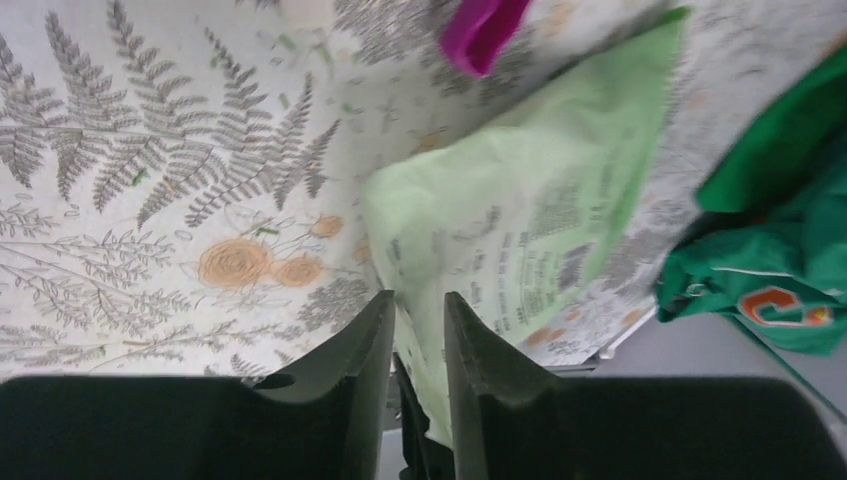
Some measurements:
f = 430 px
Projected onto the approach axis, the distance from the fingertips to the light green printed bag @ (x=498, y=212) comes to 4.4 inches.
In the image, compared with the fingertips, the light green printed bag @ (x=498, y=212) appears higher.
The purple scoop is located 4.9 inches from the end effector's fingertips.
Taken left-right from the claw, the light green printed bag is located 1.9 inches right.
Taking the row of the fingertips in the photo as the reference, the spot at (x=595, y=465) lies below it.
